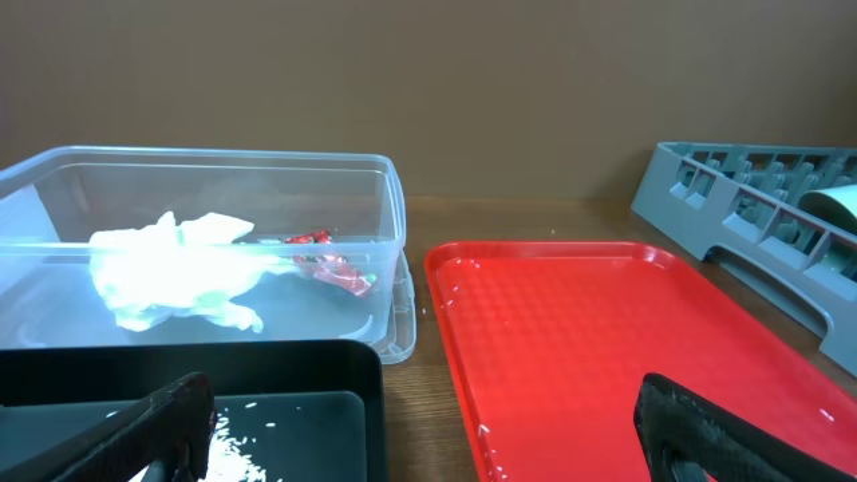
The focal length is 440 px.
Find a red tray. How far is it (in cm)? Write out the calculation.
Location: (569, 316)
Edges: (450, 362), (802, 358)
Span in the image = √((802 − 450)² + (362 − 358)²) = 352 px
Actual span ≈ 29.9 cm
Depth = focal length × actual span ÷ span in the image = 440 × 29.9 ÷ 352 = 37.4 cm
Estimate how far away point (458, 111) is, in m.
0.584
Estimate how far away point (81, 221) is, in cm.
42.2
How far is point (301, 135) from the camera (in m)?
0.571
